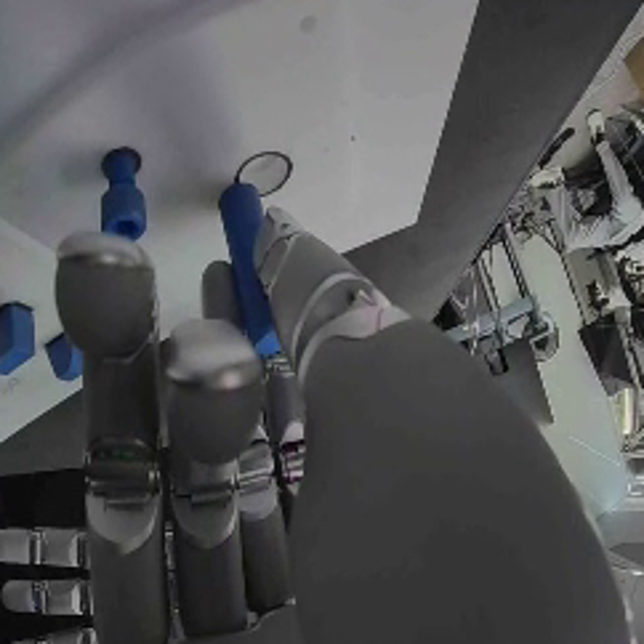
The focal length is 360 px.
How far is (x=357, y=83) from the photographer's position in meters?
0.115

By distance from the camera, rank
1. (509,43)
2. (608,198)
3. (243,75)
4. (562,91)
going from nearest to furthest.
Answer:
1. (243,75)
2. (509,43)
3. (562,91)
4. (608,198)

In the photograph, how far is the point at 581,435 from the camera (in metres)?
2.909

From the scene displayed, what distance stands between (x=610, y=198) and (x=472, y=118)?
2.851 m

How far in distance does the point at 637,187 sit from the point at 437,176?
2830 mm

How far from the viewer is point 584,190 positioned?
2.341m

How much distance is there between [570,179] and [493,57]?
10.097 feet

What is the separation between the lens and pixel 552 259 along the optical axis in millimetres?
2981

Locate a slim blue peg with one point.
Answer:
[243,262]

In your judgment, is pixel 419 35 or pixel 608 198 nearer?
pixel 419 35

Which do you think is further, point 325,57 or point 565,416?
point 565,416

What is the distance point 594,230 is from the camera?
216.8 centimetres

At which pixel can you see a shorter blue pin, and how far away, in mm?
(123, 192), 92 mm

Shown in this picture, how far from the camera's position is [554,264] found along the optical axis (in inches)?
117.11

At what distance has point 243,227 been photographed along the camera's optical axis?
123mm

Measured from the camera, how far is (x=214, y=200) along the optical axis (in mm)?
136

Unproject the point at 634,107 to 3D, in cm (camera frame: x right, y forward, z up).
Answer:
(208.6, 174.9, 128.9)

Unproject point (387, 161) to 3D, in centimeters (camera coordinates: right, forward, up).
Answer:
(3.0, 16.3, 6.1)
